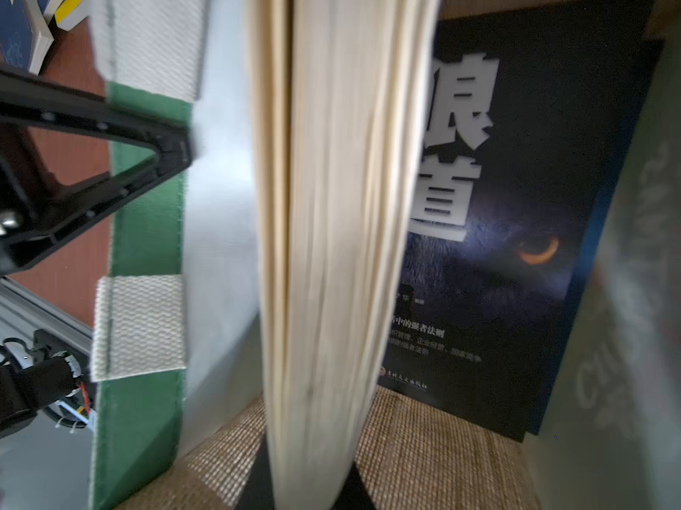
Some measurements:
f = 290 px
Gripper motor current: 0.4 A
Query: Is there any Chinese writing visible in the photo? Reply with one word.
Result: Yes
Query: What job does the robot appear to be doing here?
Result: It seems to be moving a book into or out of a fabric-lined container.
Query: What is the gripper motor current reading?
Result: The gripper motor current is 0.4 A.
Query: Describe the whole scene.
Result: A thick set of cream page edges fills the middle of the view, close to the camera. Behind it, a dark book with large white Chinese characters and a glowing orange eye rests on a woven tan surface. A green band with whitish straps runs down the left, and a greyish wall with faint white lettering is on the right.
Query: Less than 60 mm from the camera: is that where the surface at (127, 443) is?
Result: No.
